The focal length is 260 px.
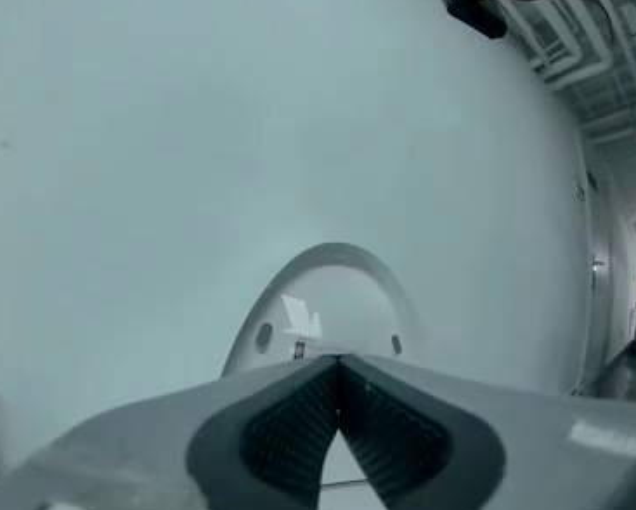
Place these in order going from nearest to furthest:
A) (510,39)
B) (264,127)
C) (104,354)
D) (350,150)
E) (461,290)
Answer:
(104,354), (264,127), (350,150), (461,290), (510,39)

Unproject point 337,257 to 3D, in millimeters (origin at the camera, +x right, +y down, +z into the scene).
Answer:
(36, 5, 497)

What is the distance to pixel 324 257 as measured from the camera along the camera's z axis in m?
0.48

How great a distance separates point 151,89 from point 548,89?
2345 millimetres

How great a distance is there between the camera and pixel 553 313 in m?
1.00

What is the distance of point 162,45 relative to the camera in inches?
15.49

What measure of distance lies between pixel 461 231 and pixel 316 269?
1.573ft

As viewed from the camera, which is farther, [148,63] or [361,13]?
[361,13]

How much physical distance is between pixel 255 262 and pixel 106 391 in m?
0.35

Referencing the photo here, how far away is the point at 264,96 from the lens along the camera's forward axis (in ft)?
1.57

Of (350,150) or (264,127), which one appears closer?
(264,127)

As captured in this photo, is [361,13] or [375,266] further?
[361,13]

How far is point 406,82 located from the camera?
0.64 metres

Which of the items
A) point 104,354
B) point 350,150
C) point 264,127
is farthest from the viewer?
point 350,150

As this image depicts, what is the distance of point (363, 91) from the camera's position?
0.58 metres

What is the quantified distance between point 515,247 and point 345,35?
3.038ft

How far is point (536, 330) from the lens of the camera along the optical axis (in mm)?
907

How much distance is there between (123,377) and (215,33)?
0.70m

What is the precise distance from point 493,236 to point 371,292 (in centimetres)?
54.8

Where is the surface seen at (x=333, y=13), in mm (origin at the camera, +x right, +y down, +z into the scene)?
(39, -683, 557)

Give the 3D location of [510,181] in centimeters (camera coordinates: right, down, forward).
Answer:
(75.2, -27.2, 84.8)

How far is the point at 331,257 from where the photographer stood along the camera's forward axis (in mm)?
493

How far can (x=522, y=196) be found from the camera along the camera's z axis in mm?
886
